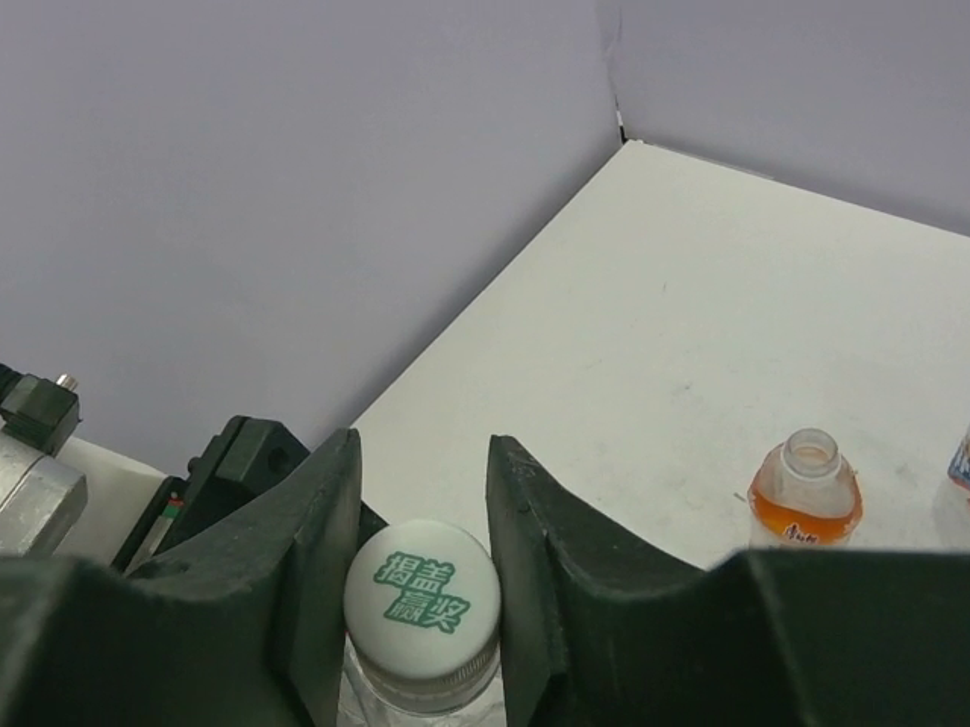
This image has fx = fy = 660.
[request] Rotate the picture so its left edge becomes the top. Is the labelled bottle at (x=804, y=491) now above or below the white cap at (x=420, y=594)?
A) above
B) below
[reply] B
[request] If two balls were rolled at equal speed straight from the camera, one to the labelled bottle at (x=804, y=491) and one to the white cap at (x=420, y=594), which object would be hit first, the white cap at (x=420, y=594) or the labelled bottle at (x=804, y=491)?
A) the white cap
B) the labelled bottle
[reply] A
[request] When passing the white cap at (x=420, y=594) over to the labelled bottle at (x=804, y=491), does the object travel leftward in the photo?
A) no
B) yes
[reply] A
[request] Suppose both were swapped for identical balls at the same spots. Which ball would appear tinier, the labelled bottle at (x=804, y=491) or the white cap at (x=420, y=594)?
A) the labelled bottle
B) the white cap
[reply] A
